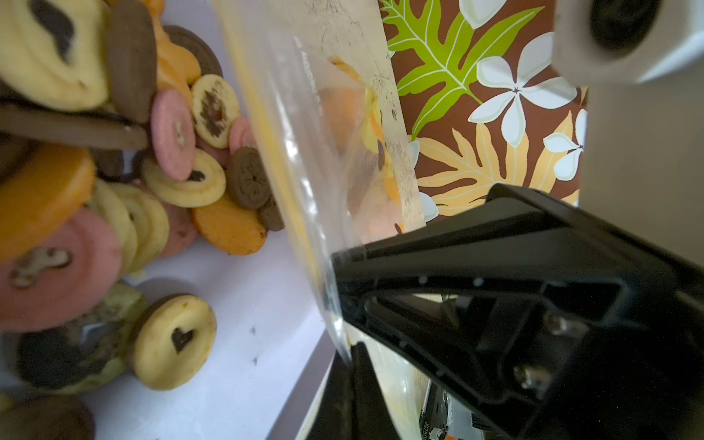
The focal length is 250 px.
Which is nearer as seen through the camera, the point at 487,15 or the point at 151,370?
the point at 151,370

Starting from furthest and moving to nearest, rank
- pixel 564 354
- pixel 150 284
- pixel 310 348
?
pixel 310 348 > pixel 150 284 > pixel 564 354

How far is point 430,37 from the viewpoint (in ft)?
1.424

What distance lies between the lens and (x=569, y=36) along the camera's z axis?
0.077m

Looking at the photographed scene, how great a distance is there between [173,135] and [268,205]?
2.33 inches

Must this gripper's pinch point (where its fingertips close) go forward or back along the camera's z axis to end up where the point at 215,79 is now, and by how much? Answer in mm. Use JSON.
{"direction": "forward", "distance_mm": 18}

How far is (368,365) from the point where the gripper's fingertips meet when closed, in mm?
17

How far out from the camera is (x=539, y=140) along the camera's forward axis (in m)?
0.406

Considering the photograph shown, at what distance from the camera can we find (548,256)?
0.067 metres

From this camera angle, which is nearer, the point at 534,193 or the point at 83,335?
the point at 83,335

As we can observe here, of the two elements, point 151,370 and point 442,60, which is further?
point 442,60

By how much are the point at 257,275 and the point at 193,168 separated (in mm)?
62

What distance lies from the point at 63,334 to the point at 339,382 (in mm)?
83

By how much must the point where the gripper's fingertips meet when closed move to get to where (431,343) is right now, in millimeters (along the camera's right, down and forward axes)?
(29, -8, -5)

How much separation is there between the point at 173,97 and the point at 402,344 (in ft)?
0.384

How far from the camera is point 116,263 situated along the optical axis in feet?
0.218

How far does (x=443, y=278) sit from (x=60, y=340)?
11.5cm

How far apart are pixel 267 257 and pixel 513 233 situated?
0.123 m

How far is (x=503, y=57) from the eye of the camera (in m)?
0.395

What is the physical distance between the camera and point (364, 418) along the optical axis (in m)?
0.061

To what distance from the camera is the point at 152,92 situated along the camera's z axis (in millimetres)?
81

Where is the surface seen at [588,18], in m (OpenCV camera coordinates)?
(0.069, -0.054, 0.072)

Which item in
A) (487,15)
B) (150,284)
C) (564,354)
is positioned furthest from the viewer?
(487,15)

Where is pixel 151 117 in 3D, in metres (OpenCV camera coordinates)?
(-0.064, -0.030, 0.080)

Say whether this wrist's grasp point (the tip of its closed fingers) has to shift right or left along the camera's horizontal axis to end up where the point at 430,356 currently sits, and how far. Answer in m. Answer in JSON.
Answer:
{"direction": "right", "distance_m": 0.027}

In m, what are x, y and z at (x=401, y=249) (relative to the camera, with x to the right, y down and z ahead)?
(0.018, 0.011, 0.088)

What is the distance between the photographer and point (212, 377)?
4.42 inches
